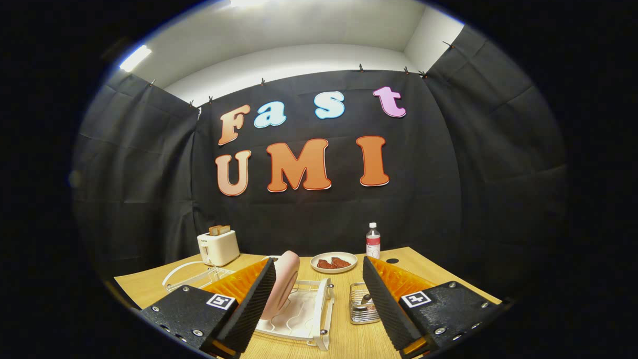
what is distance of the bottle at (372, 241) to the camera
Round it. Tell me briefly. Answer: From the lens, the bottle at (372, 241) is about 62 centimeters away.
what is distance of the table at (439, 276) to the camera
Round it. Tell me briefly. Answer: From the lens, the table at (439, 276) is about 36 centimeters away.
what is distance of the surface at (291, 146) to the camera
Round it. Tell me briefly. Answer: From the lens, the surface at (291, 146) is about 94 centimeters away.
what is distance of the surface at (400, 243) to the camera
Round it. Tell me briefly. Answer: From the lens, the surface at (400, 243) is about 78 centimeters away.
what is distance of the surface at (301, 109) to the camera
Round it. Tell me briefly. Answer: From the lens, the surface at (301, 109) is about 98 centimeters away.
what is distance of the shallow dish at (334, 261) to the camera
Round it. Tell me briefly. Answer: From the lens, the shallow dish at (334, 261) is about 64 centimeters away.
